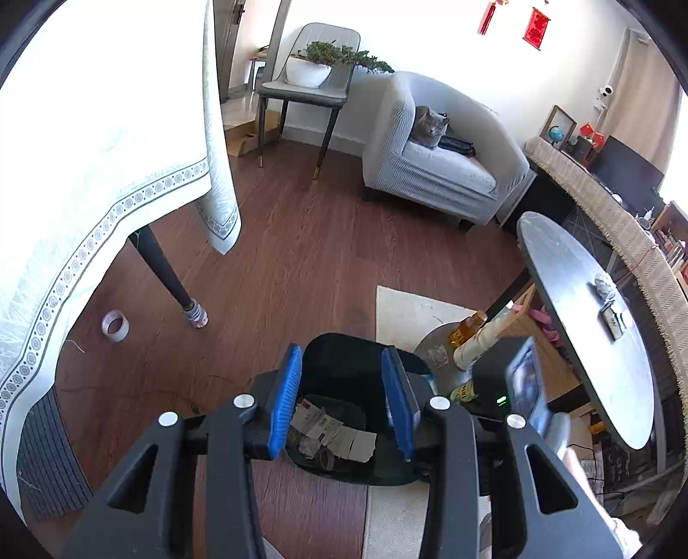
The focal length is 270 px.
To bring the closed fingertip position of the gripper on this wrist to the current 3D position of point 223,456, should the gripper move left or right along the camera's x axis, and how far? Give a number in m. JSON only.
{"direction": "left", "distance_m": 0.030}

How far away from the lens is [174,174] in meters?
0.244

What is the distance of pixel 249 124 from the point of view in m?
1.323

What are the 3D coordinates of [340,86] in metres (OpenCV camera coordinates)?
(-0.004, -1.067, 1.131)

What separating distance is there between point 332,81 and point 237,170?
0.705 meters

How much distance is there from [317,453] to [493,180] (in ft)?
4.105

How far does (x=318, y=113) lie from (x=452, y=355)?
1510mm

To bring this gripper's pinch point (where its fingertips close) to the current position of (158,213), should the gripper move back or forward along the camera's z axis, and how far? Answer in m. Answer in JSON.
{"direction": "forward", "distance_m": 0.121}

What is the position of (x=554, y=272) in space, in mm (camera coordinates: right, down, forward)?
(282, -16, 267)

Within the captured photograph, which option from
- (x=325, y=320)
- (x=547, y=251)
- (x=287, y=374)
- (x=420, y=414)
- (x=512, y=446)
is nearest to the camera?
(x=512, y=446)

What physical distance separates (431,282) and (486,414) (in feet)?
2.895

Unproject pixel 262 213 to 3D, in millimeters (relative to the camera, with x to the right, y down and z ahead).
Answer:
(-315, -284, 988)

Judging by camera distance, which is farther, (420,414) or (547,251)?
(547,251)

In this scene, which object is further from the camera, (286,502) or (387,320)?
(387,320)

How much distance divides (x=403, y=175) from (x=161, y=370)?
3.628 ft

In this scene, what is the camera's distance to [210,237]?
16.37 inches

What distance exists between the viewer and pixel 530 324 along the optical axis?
343 mm

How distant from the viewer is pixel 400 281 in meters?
0.939

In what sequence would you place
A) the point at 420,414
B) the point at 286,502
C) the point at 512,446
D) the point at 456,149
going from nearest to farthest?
the point at 512,446, the point at 420,414, the point at 286,502, the point at 456,149

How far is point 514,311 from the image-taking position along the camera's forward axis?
407 millimetres

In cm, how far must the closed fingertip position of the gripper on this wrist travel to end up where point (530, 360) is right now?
15.0

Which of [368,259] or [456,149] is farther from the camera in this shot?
[456,149]

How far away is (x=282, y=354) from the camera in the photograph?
65.7 cm

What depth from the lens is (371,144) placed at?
1090 millimetres

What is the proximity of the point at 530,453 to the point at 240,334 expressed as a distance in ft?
2.279

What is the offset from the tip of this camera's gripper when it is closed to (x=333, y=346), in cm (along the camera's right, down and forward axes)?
(-1.3, 6.7, 30.1)

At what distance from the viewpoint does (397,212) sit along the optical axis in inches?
48.54
